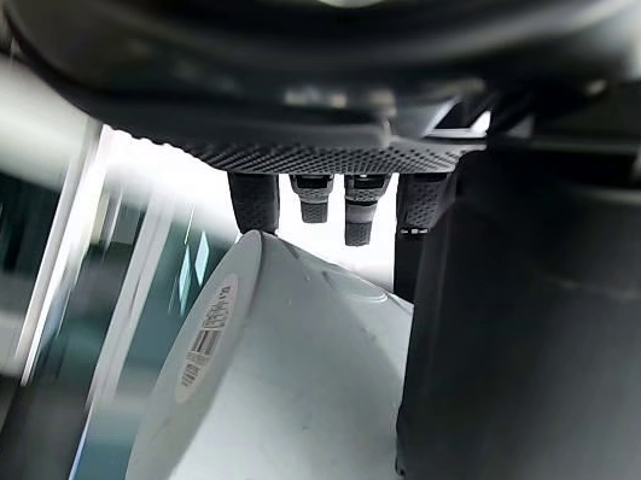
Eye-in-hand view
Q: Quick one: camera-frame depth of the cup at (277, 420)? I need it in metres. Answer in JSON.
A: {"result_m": 0.072}
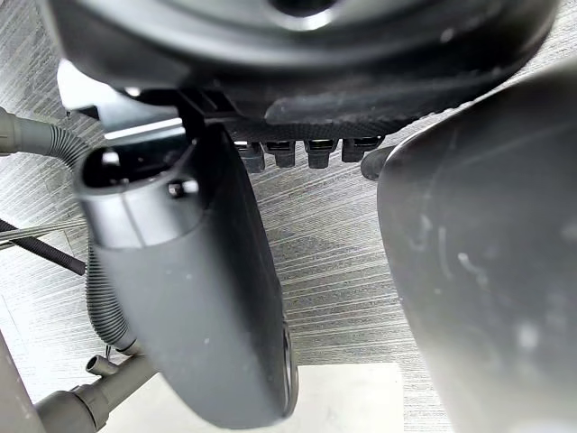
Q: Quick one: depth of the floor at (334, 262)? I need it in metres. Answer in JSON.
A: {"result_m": 0.716}
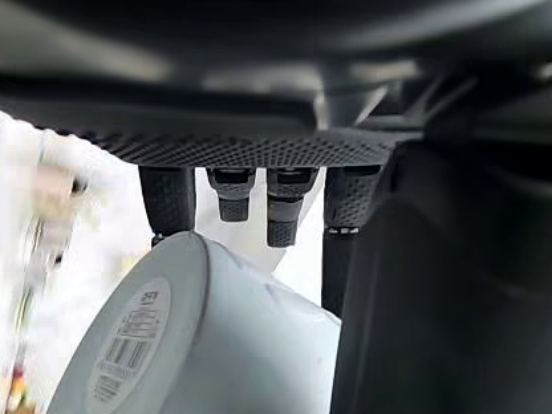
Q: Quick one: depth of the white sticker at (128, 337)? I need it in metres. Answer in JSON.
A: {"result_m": 0.091}
